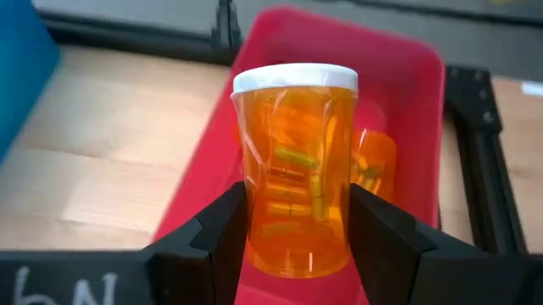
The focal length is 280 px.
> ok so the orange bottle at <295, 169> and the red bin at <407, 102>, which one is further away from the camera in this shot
the red bin
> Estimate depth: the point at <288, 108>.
8.3 cm
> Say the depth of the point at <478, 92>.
22.7 cm
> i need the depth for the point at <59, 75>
23.7 cm
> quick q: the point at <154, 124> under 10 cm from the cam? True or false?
false
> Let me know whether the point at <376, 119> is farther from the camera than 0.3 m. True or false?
false
